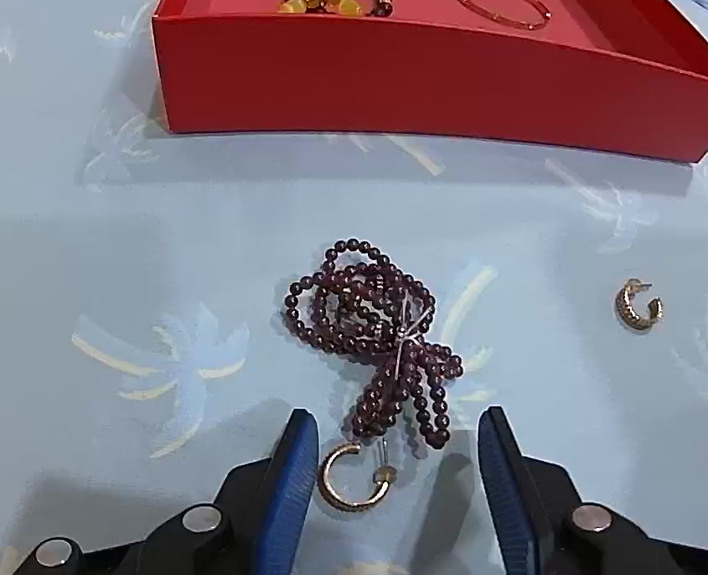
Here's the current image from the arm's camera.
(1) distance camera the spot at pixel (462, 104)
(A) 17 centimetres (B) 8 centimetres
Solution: A
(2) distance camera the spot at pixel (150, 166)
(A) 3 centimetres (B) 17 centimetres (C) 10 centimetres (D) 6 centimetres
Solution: B
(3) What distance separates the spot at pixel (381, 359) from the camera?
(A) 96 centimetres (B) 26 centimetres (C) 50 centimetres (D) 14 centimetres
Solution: D
